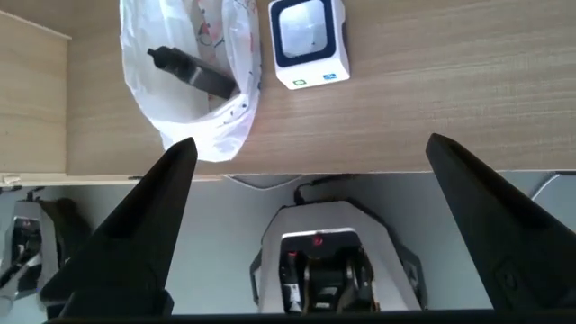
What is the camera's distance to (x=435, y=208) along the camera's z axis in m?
1.025

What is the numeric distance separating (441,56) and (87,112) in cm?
70.9

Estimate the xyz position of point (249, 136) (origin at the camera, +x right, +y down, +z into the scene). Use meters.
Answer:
(-0.063, -0.040, 0.488)

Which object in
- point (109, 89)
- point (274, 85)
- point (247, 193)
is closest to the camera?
point (274, 85)

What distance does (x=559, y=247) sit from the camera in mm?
68

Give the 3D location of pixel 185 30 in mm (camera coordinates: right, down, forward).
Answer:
(-180, -231, 516)

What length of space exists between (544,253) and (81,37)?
877 mm

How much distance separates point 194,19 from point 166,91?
136mm

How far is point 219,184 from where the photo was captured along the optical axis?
1.366m

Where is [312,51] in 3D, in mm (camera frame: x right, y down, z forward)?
(33, -144, 387)

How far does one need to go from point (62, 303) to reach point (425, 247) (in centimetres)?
113.8

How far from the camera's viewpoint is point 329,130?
43.5cm

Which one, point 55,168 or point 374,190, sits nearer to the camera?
point 55,168

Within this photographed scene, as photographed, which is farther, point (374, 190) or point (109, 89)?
point (374, 190)

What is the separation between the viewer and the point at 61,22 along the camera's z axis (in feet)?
2.192

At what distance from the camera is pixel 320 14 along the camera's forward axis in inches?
15.08

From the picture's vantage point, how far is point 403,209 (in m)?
1.063

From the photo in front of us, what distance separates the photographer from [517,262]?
7.5 centimetres

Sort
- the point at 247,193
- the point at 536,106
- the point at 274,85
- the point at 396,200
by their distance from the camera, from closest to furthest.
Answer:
the point at 536,106
the point at 274,85
the point at 396,200
the point at 247,193

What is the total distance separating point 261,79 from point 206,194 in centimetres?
101.5

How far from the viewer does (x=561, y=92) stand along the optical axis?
1.097 ft

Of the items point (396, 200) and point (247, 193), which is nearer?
point (396, 200)

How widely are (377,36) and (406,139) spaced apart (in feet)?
0.496
